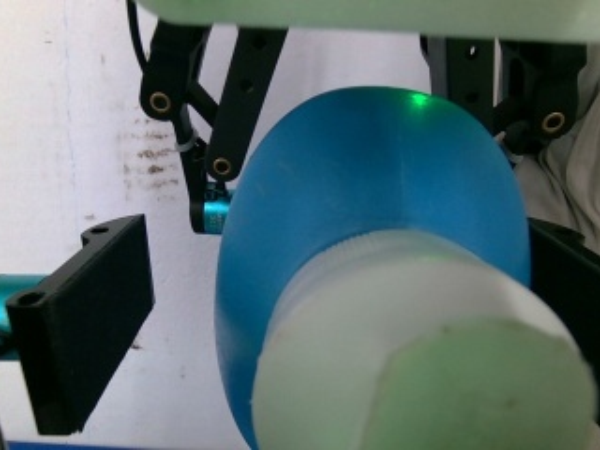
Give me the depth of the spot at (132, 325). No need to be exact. 10 centimetres
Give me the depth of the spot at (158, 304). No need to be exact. 30 centimetres
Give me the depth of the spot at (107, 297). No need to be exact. 8 centimetres
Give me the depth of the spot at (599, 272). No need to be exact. 7 centimetres
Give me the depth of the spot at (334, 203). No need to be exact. 7 centimetres
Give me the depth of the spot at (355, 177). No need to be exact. 7 centimetres
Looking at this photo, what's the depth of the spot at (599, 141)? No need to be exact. 39 centimetres
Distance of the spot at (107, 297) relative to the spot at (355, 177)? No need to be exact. 6 centimetres
